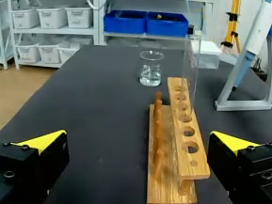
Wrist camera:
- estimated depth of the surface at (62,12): 1.94 m
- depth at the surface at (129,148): 0.35 m
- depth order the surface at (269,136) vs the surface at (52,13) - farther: the surface at (52,13)
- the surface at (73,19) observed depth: 1.94 m
